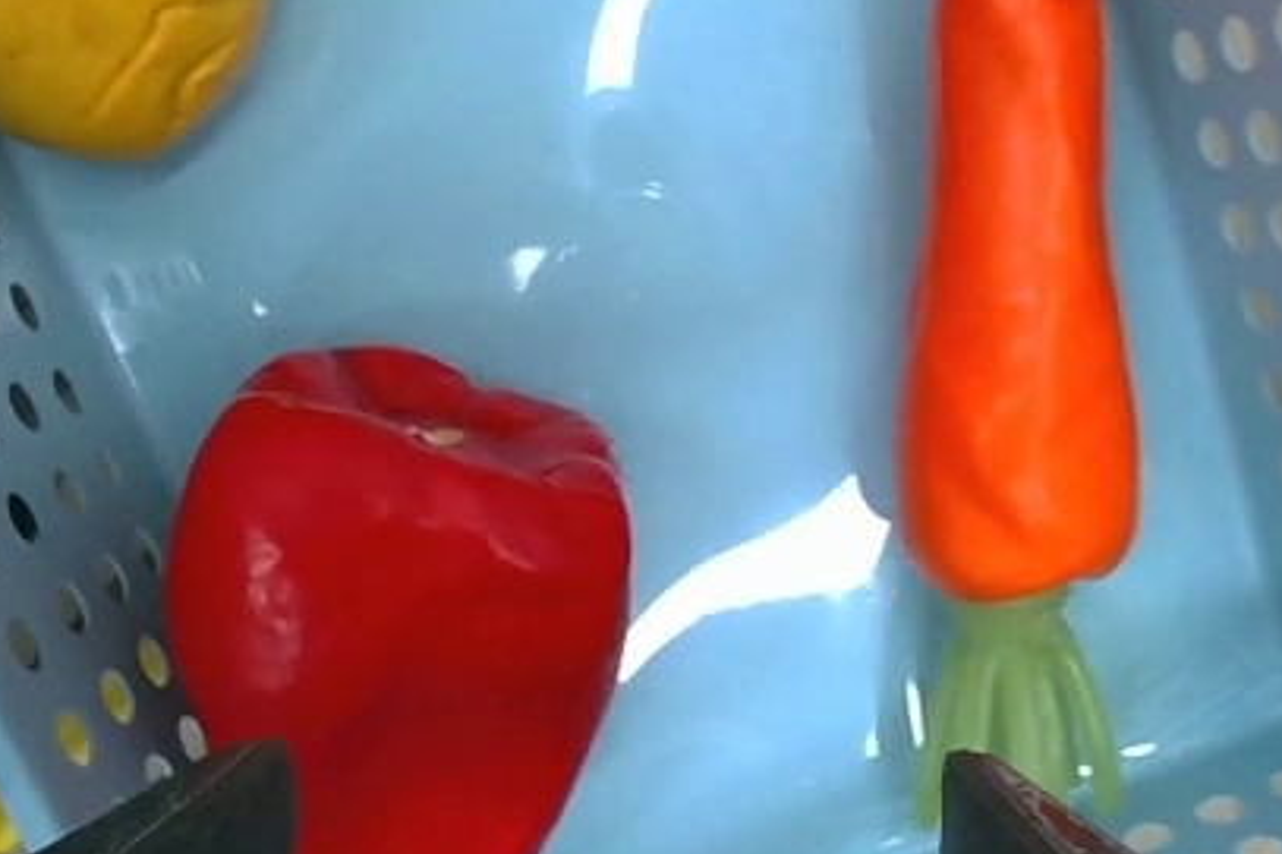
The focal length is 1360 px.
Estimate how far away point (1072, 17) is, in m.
0.206
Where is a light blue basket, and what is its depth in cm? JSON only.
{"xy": [559, 168], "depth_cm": 23.9}
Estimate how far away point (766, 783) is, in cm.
27.2
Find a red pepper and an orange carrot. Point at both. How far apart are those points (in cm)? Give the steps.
Red pepper: pixel (401, 530), depth ≈ 19.0 cm
Orange carrot: pixel (1022, 414), depth ≈ 21.7 cm
Gap in the image plane ≈ 9.5 cm
Depth gap = 21.7 - 19.0 = 2.7 cm
Distance = sqrt(gap in the image plane^2 + depth gap^2) = sqrt(9.5^2 + 2.7^2) = 9.9 cm
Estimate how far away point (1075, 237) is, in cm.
21.2
